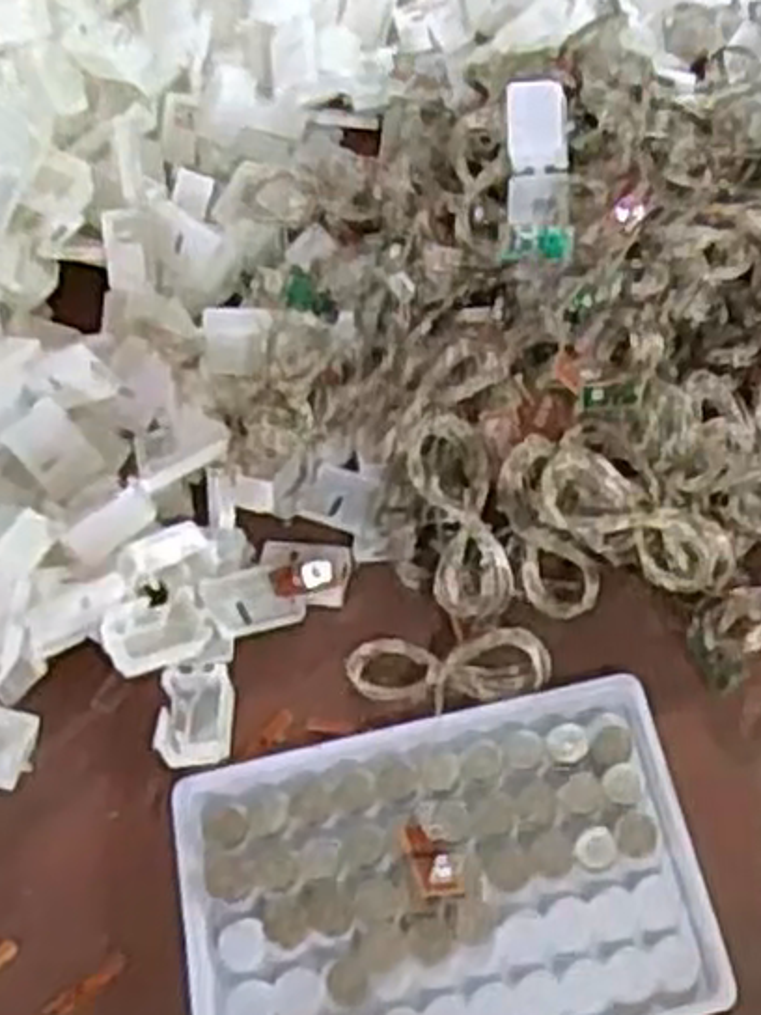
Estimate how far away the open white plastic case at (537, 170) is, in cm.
42.1
